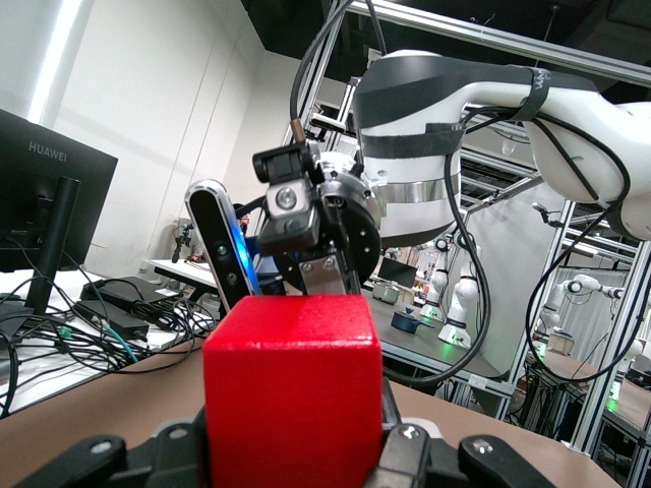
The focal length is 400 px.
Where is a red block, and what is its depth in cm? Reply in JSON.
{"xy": [292, 363], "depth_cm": 11.1}
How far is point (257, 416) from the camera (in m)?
0.113
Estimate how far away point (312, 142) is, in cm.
27.0
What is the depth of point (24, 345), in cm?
71.2
